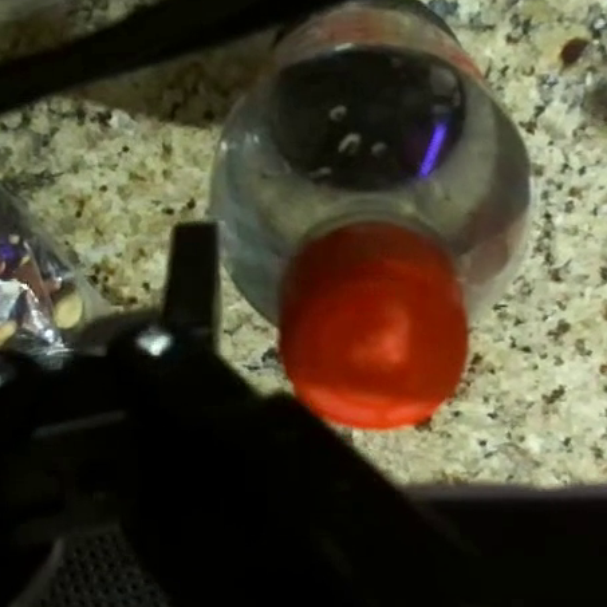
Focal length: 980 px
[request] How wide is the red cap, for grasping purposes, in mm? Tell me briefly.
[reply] Measured across, the red cap comes to 28 millimetres.
